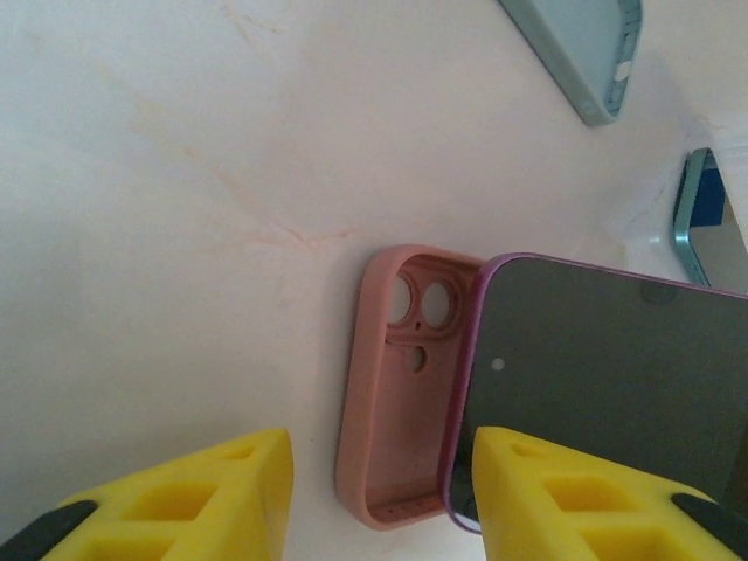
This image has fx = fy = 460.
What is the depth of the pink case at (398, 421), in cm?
11.8
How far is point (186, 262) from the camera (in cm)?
9.3
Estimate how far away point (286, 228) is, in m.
0.108
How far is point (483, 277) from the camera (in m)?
0.109
